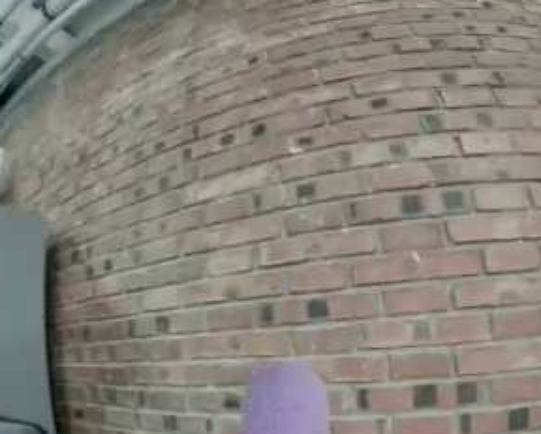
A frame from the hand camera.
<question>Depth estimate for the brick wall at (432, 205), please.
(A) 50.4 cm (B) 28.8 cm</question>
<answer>A</answer>
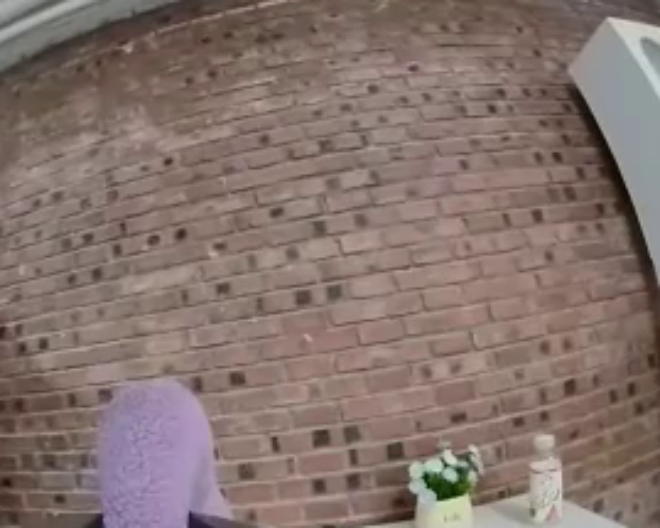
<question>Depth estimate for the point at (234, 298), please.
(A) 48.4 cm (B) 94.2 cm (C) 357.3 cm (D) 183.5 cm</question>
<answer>B</answer>
